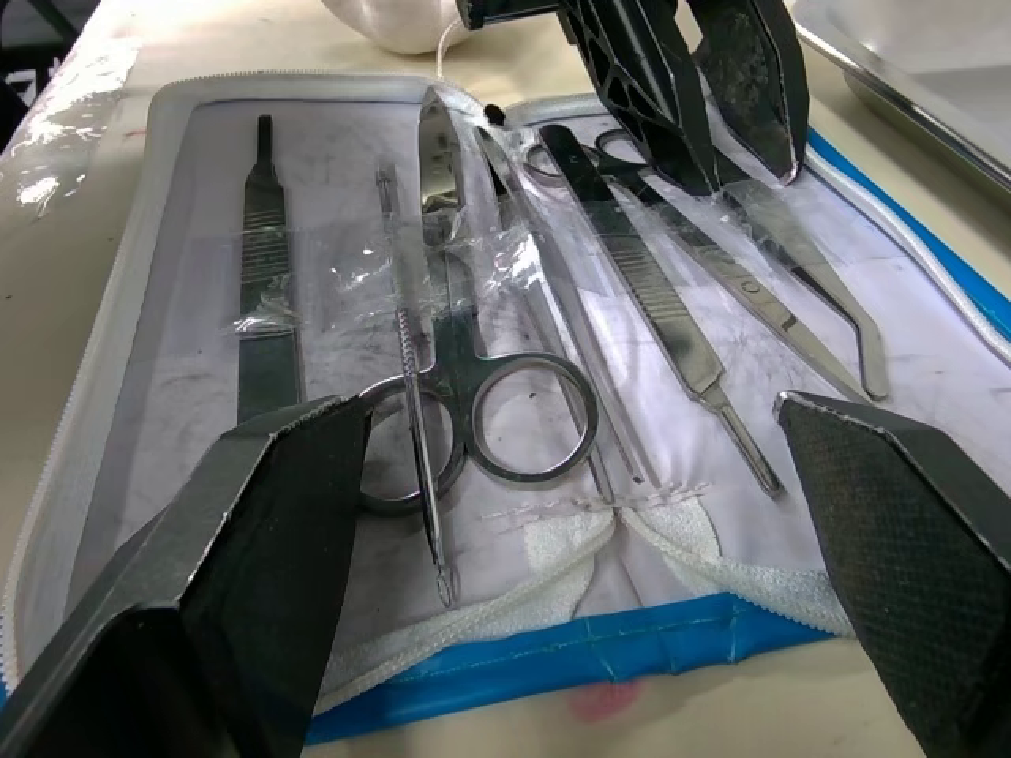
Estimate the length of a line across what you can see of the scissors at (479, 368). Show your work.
Real span: about 2.5 cm
Edge pixels: (419, 379), (556, 355)
Span in the image = sqrt((556 - 419)^2 + (379 - 355)^2) = 139 px
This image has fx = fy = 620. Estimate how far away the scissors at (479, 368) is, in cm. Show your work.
Depth = focal length * real span / span in the image = 620 * 2.5 / 139 = 11.2 cm
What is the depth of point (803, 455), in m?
0.09
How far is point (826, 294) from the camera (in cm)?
12.8
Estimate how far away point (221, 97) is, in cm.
19.2
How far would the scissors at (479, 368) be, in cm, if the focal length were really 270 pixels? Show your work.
Depth = focal length * real span / span in the image = 270 * 2.5 / 139 = 4.9 cm
